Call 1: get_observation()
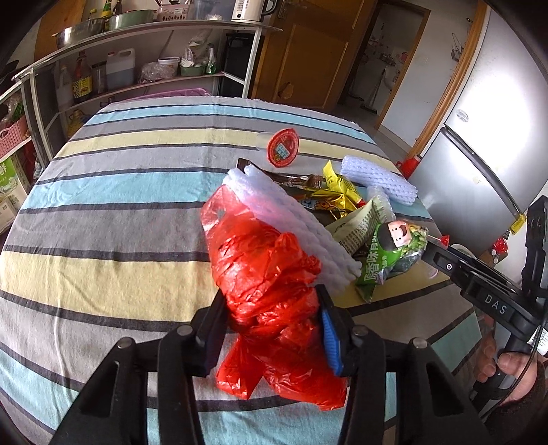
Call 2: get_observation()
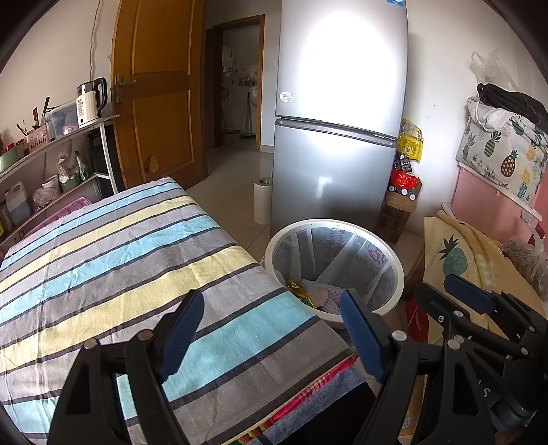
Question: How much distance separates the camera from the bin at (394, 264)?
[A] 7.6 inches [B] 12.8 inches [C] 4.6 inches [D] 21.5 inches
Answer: B

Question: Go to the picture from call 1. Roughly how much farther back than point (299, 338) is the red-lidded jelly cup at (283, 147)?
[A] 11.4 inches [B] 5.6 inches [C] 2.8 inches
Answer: B

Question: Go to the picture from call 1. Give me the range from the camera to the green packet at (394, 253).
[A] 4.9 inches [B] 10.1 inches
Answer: A

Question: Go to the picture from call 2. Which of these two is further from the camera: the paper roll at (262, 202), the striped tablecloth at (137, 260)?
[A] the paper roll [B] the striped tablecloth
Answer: A

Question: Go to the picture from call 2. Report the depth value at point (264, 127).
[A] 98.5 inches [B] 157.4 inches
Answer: A

